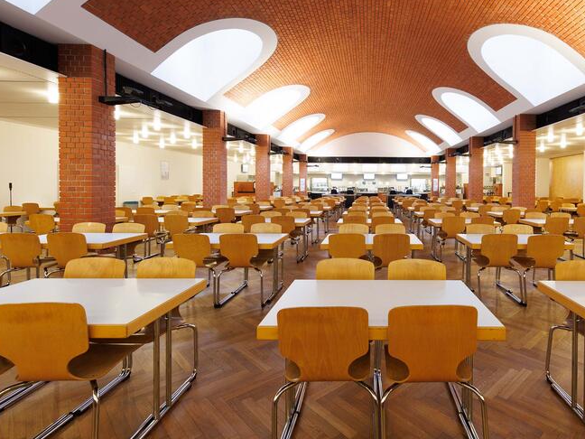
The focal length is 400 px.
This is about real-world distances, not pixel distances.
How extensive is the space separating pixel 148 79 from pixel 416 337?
8.49m

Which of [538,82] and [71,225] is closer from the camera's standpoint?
[71,225]

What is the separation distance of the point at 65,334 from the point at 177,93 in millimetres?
8851

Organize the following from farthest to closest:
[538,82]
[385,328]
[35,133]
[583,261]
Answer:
[35,133] > [538,82] > [583,261] > [385,328]

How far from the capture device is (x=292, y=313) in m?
2.10

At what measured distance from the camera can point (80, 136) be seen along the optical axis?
7.14m

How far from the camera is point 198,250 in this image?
17.1ft

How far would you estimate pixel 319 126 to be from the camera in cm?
2265

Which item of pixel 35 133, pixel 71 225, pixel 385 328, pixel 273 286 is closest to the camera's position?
pixel 385 328

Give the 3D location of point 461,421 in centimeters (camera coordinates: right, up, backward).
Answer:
(112, -131, -254)

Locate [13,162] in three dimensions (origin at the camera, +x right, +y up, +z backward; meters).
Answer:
(-8.11, 1.84, -14.24)

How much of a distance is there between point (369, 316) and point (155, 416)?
1623mm

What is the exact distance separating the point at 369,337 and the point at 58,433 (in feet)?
7.00

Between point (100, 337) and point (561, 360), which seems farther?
point (561, 360)

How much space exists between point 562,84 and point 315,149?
21.8m

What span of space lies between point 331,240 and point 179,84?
6652mm

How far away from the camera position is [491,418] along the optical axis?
255cm

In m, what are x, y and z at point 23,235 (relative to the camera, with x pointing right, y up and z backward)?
(-3.10, -0.15, -5.70)

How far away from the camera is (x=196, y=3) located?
6.95 m

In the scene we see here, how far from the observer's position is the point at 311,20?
8.61 m

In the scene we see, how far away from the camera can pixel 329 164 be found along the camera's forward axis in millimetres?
30751

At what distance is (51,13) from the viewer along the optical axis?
5.92 m

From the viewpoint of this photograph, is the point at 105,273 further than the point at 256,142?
No
